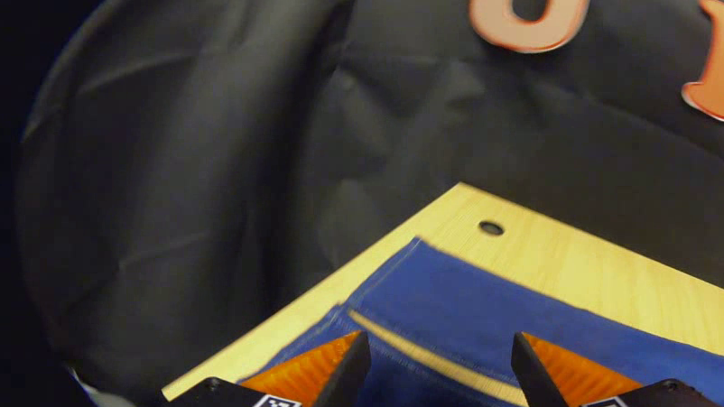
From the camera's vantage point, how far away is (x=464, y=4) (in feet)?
1.48

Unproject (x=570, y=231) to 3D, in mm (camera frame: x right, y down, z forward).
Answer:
(445, 68, 504)

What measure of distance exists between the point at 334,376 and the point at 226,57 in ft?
1.98

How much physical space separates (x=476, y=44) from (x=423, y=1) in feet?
0.57

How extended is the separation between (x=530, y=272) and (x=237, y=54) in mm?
713

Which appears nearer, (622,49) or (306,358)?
(306,358)

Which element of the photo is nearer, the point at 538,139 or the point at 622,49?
the point at 622,49

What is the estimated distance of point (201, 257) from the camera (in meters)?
0.57

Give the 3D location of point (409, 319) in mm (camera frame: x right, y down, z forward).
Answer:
(53, 164, 333)

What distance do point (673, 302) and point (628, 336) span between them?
20.1 centimetres

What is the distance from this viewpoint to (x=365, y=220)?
859mm

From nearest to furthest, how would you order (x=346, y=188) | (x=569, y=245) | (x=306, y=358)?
(x=306, y=358) < (x=569, y=245) < (x=346, y=188)

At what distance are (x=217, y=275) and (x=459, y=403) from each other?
2.002 feet

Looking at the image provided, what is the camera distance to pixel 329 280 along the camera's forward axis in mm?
403

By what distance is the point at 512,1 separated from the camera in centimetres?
38.0

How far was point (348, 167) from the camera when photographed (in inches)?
31.95

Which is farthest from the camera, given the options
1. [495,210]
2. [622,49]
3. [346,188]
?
[346,188]

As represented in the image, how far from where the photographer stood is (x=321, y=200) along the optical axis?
0.84 meters

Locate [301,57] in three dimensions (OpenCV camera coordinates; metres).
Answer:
(-0.159, -0.362, 0.563)

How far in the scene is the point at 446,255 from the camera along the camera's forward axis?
443 millimetres

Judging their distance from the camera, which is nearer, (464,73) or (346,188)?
(464,73)

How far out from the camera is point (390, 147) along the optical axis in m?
0.76

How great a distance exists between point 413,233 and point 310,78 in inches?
18.50
